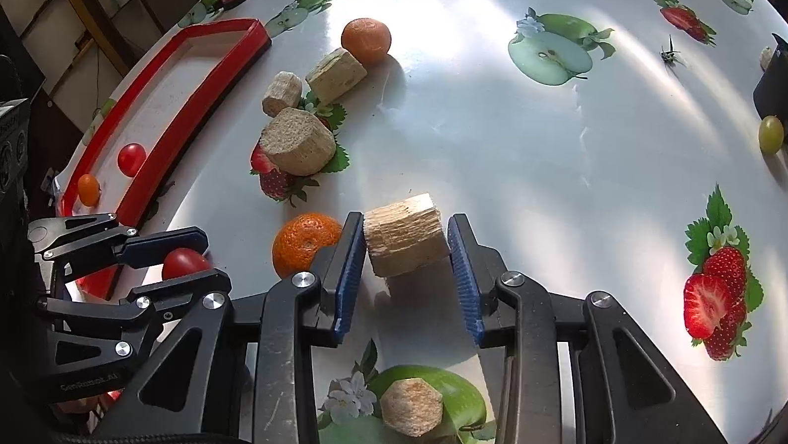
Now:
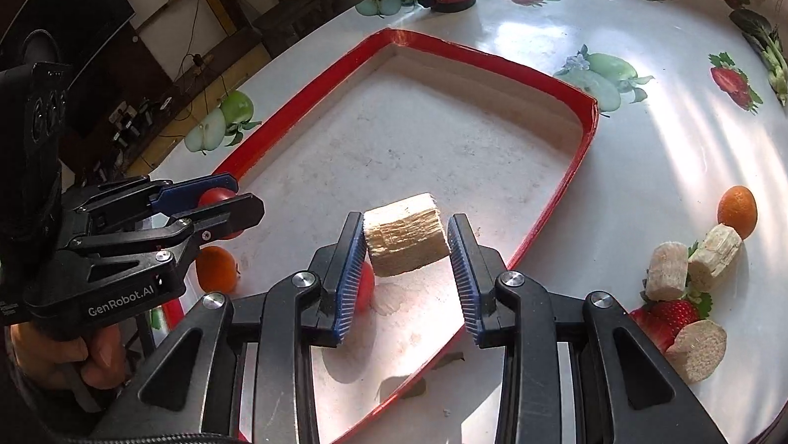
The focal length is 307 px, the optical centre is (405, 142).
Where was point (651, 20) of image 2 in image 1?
out of view
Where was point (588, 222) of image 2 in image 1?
[250, 92]
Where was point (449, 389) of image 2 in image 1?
[167, 207]
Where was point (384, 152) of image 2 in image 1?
[168, 99]
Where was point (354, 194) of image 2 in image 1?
[151, 125]
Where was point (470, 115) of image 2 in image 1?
[211, 63]
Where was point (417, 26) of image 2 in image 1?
[211, 24]
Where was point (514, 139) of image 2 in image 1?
hidden
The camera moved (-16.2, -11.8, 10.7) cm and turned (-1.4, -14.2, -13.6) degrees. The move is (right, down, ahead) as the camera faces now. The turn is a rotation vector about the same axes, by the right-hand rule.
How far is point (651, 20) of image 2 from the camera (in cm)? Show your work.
Match in image 1: out of view, so can't triangulate
Depth: about 24.2 cm
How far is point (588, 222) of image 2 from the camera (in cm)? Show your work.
Match in image 1: (250, 92)
Lens distortion: too large to triangulate
Depth: about 15.0 cm
